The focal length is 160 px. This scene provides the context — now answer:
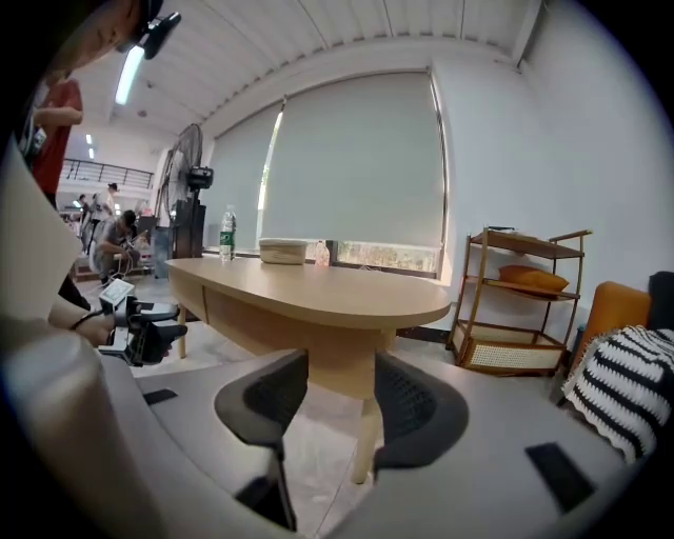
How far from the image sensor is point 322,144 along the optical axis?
1407mm

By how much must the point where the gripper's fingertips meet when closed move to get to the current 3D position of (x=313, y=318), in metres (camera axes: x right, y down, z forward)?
(-0.023, 0.002, 0.065)

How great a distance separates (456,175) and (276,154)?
1.906 metres

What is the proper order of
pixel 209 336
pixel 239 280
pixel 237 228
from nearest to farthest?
pixel 239 280, pixel 209 336, pixel 237 228

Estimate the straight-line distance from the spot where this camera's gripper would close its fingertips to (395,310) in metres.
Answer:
0.110

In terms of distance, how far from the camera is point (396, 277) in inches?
20.75

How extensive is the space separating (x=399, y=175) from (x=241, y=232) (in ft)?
6.475

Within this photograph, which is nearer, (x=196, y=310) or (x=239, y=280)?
(x=239, y=280)

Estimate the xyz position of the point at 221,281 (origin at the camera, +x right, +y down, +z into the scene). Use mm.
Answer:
(-210, 22, 244)

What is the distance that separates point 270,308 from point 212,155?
155.45 inches

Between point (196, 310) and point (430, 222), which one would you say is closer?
point (196, 310)

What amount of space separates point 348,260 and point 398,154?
107.6cm

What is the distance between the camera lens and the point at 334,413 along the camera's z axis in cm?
50.0

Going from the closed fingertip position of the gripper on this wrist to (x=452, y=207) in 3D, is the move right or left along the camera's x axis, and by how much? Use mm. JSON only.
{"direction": "right", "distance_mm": 794}

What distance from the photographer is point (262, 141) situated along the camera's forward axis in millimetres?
1713

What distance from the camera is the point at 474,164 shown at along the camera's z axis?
77.8 centimetres

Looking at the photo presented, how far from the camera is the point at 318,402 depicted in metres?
0.551

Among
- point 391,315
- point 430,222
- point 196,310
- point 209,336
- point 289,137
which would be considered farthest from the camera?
point 289,137

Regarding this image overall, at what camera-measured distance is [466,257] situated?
83.8cm

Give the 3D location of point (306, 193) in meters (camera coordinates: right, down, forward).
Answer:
(-0.336, -0.765, 1.498)

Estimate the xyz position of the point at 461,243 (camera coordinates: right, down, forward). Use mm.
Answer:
(764, -161, 861)

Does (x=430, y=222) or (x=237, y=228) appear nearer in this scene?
(x=430, y=222)

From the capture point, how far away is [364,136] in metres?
1.255

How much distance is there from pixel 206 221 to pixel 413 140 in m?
3.229

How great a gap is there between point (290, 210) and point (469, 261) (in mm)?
1631

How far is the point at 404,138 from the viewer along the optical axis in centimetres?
113.4

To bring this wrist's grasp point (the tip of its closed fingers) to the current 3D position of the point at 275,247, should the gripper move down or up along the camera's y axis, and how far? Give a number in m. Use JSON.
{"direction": "up", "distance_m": 0.141}
